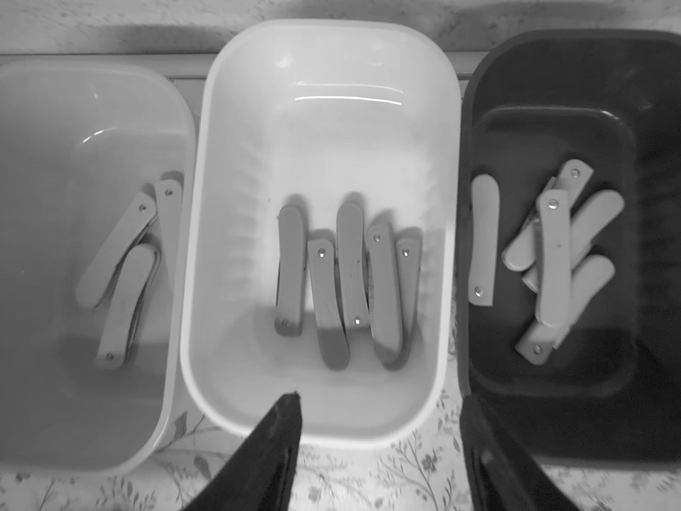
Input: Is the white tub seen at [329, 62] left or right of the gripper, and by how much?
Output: left by 3.9 cm
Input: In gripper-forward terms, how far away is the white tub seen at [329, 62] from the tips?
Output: 18.3 cm
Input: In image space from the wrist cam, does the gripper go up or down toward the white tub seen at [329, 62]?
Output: up
